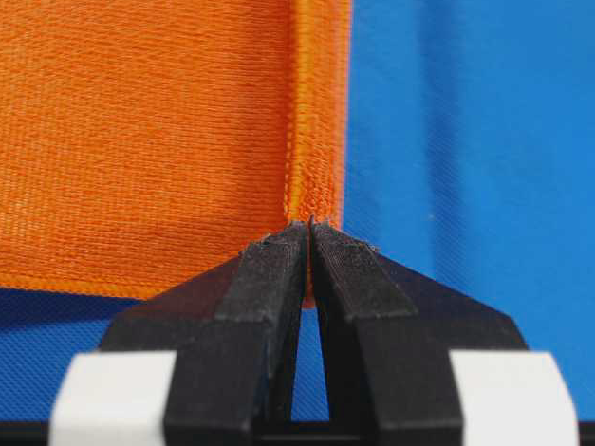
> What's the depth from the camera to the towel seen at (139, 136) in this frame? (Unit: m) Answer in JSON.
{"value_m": 0.194}
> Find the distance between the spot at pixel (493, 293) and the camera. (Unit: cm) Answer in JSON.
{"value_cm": 20.9}
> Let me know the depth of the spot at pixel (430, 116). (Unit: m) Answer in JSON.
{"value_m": 0.220}
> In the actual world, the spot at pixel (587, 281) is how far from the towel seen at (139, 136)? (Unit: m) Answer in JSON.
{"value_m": 0.163}
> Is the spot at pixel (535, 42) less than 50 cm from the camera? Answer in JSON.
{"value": true}
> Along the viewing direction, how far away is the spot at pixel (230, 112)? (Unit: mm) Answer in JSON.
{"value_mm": 198}
